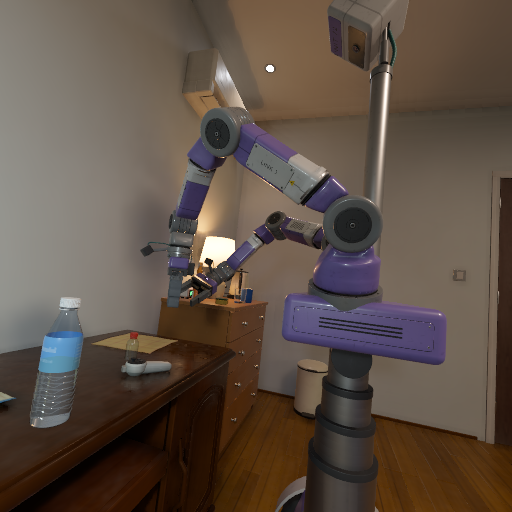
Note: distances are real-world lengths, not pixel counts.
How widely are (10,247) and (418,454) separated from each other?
2363 millimetres

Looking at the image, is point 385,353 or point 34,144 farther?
point 34,144

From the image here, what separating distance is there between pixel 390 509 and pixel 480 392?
1315 millimetres

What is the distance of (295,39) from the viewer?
182.7 centimetres

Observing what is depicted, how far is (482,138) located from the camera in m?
2.232

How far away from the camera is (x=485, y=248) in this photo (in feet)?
6.999

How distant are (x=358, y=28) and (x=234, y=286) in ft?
5.468

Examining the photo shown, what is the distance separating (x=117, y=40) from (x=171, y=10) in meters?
0.543

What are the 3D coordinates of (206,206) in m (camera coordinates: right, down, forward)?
(-0.370, -0.370, 2.041)

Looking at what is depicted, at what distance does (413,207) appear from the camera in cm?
230.6

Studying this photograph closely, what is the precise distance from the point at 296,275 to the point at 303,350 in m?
0.660

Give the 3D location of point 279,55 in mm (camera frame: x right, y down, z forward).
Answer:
(169, -1444, 1968)

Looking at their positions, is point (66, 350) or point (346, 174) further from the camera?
point (346, 174)

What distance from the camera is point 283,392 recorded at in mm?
2401

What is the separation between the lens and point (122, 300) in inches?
50.90

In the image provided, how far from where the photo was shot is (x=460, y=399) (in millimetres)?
2057

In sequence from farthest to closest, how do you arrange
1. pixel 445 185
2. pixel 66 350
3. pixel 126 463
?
pixel 445 185 → pixel 126 463 → pixel 66 350

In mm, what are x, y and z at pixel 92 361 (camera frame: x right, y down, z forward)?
(-504, 325, 842)

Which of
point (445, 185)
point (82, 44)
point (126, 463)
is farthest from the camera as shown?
point (445, 185)

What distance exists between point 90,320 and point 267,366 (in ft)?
5.624

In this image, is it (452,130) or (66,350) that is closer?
(66,350)

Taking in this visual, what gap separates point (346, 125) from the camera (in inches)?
100.14

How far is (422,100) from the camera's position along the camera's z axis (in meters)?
2.256
